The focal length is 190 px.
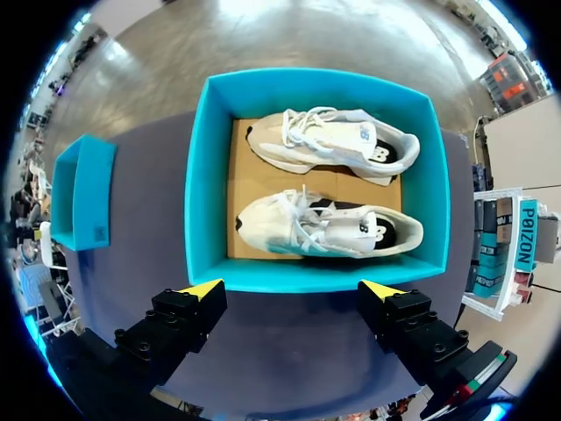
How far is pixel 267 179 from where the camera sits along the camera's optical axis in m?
0.335

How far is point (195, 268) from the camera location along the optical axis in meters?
0.208

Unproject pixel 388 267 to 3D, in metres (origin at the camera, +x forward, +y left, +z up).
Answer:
(0.249, -0.148, -0.081)

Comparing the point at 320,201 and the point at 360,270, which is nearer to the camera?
the point at 360,270

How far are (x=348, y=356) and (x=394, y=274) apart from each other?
0.296m

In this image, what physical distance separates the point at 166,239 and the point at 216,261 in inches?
6.55

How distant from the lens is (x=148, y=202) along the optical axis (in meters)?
0.337

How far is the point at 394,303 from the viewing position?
7.0 centimetres

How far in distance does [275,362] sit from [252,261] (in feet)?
0.911

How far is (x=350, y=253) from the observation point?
23.1cm

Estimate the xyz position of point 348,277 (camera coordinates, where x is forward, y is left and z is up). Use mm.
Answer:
(227, -74, -82)

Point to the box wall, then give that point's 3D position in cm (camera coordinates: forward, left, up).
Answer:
(307, 274), at (24.4, -2.0, -8.1)

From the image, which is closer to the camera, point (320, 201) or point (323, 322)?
point (320, 201)

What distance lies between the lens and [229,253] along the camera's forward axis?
33.4 cm

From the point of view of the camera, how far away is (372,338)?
345 millimetres

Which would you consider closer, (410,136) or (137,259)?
(410,136)

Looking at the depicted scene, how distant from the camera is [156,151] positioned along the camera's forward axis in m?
0.337

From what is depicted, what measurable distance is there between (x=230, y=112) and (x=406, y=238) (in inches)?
15.12
